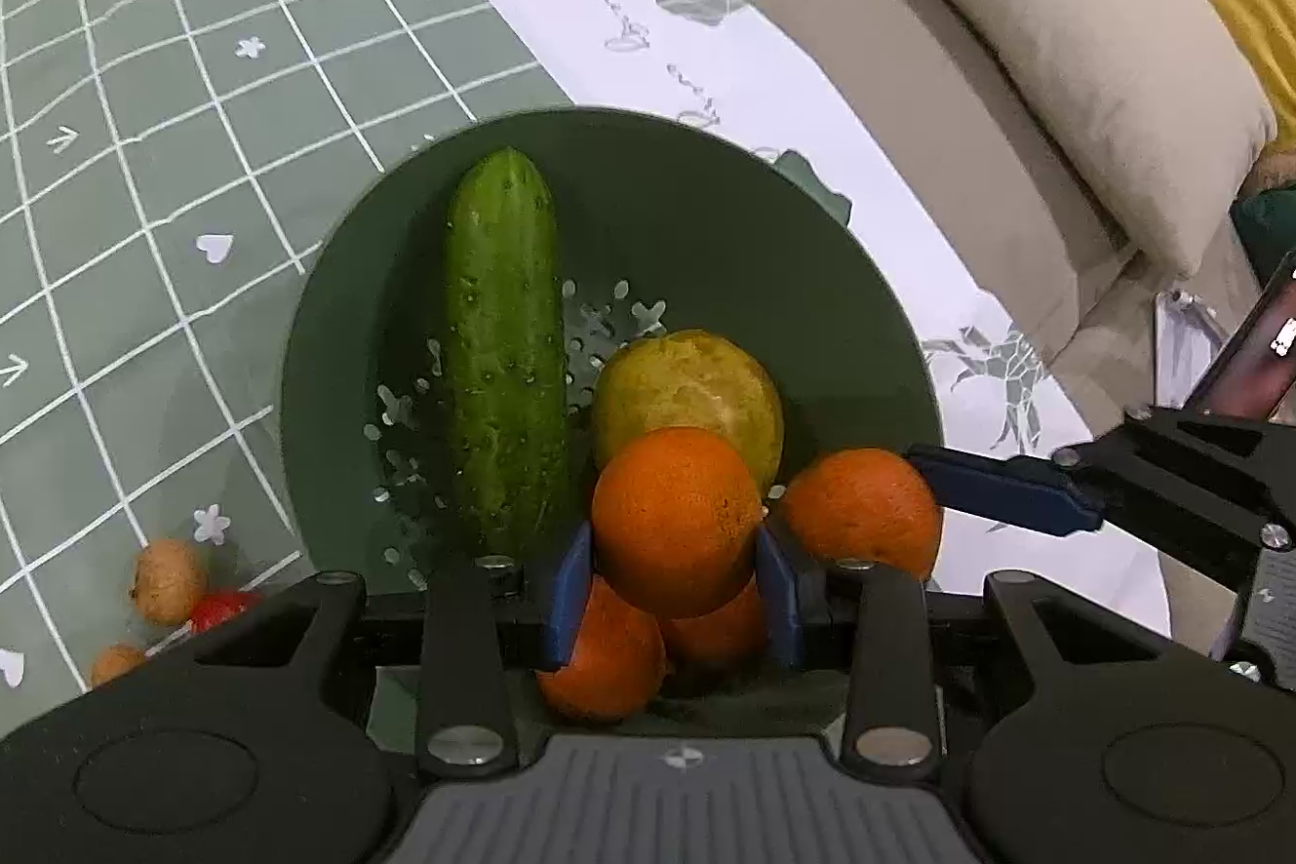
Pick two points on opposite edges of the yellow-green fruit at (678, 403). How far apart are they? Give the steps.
Actual size ≈ 6.1 cm
Edges: (594, 391), (783, 419)
Size in the image = √((783 − 594)² + (419 − 391)²) = 191 px
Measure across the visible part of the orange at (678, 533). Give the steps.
Actual size ≈ 4.1 cm
Edges: (670, 427), (686, 620)
Size in the image = √((686 − 670)² + (620 − 427)²) = 194 px
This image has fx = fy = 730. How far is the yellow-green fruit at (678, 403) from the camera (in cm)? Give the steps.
Depth = focal length × actual size / size in the image = 730 × 6.1 / 191 = 23.3 cm
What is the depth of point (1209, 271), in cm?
49.7
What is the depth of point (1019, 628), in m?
0.08
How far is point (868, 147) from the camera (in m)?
0.39
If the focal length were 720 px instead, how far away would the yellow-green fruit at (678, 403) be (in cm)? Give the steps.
Depth = focal length × actual size / size in the image = 720 × 6.1 / 191 = 23.0 cm
